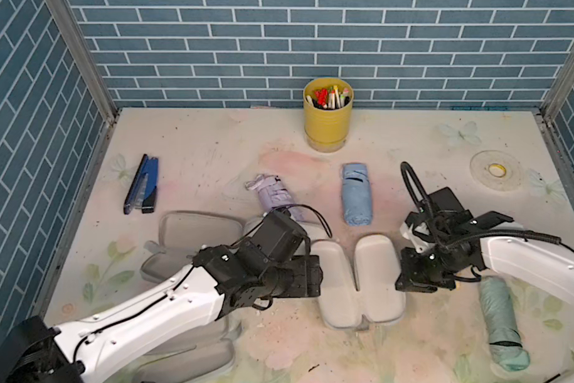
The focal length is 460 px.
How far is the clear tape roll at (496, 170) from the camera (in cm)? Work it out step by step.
True size ≈ 11.9 cm
Opposite edges: (471, 170), (521, 170)
Size in the image = 521 - 471 = 50 px
Depth = focal length * true size / size in the image = 460 * 11.9 / 50 = 109.5 cm
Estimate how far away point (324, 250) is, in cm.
91.9
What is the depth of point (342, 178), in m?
1.09
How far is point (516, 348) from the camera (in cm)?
82.0
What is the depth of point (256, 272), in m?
0.63
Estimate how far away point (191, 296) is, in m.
0.54
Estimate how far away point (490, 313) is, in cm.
86.2
